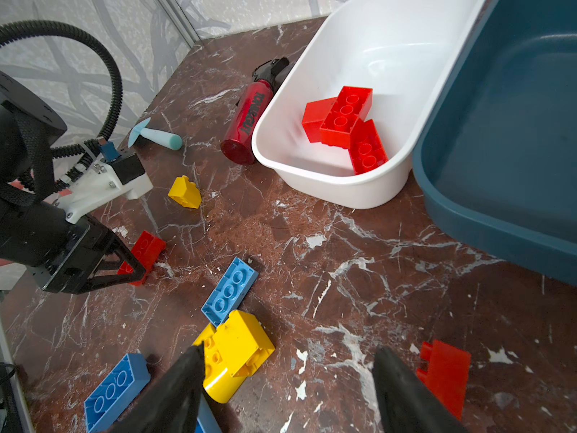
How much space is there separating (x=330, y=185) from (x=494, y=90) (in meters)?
0.193

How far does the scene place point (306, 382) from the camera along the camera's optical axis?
200 mm

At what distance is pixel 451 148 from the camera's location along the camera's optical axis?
8.94 inches

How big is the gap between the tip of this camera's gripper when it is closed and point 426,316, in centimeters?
14.4

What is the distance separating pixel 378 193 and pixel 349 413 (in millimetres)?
160

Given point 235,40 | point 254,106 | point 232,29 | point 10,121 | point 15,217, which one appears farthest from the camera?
point 232,29

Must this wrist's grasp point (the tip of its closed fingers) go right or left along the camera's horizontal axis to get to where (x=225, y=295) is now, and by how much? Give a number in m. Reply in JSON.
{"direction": "left", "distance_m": 0.064}

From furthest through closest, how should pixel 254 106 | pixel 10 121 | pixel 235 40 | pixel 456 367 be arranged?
pixel 235 40
pixel 254 106
pixel 10 121
pixel 456 367

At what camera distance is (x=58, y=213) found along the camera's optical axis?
233 millimetres

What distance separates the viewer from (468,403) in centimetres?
15.9

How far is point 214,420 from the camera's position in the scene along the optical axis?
0.209 metres

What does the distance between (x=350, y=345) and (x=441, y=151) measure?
17.5cm

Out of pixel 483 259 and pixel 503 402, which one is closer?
pixel 503 402

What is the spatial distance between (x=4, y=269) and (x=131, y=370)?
0.500 meters

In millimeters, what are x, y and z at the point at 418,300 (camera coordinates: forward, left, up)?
(194, -103, -62)

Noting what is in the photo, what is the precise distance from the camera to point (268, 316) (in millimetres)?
238

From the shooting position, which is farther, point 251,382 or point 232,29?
point 232,29

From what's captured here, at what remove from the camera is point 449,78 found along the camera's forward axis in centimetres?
19.1

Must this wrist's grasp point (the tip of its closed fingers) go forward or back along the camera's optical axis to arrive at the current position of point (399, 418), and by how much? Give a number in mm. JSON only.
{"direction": "back", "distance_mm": 19}

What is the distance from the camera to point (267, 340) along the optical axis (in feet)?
0.723

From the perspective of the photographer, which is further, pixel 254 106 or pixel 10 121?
pixel 254 106

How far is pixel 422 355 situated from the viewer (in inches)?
6.47

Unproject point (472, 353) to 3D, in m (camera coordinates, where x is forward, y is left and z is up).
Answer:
(0.169, -0.127, -0.088)

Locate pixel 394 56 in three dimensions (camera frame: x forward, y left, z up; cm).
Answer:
(31.2, -13.4, 19.0)

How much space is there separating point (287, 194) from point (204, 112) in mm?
281

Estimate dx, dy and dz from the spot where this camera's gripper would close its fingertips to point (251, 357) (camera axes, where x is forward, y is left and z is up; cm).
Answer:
(11.6, 3.0, -6.4)

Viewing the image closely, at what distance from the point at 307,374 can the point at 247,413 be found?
0.201 feet
